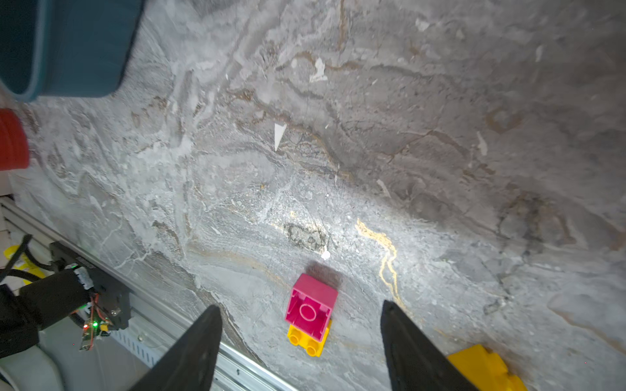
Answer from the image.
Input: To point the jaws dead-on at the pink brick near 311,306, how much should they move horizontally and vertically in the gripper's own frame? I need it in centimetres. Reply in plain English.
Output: Aligning the claw with the pink brick near 311,306 in the gripper's own frame takes 1.1 centimetres right and 5.5 centimetres down.
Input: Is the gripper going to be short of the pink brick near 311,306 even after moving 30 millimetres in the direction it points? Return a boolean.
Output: true
